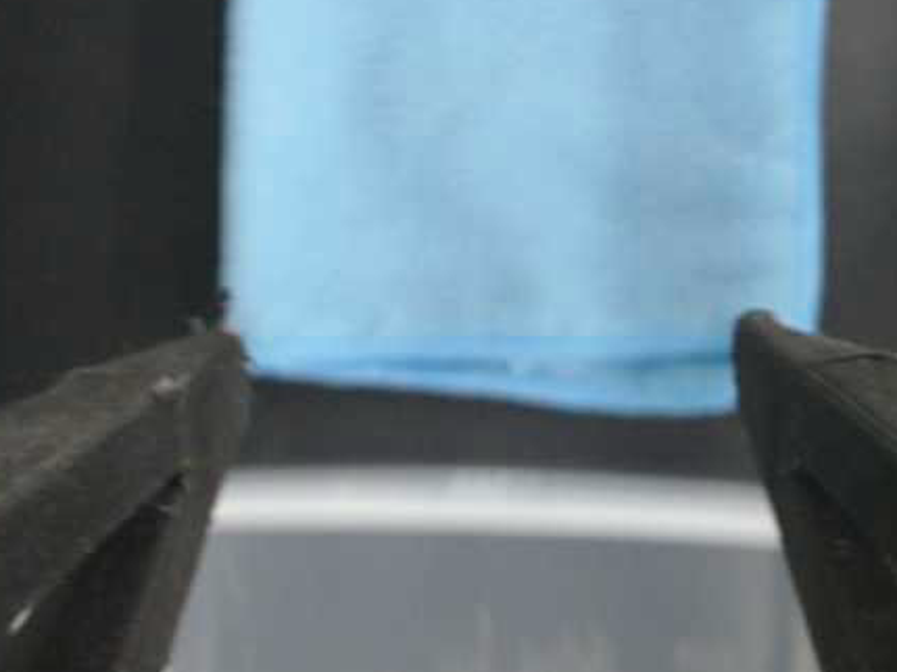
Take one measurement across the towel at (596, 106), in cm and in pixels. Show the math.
Real size ≈ 14.7 cm
Edges: (227, 98), (818, 111)
Apparent size = √((818 - 227)² + (111 - 98)²) = 591 px
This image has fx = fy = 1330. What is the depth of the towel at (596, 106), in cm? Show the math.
Distance = focal length · real size / apparent size = 1330 · 14.7 / 591 = 33.1 cm
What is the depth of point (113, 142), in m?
0.333
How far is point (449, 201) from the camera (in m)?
0.326
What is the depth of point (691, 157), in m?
0.329
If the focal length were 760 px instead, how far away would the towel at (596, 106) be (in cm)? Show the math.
Distance = focal length · real size / apparent size = 760 · 14.7 / 591 = 18.9 cm
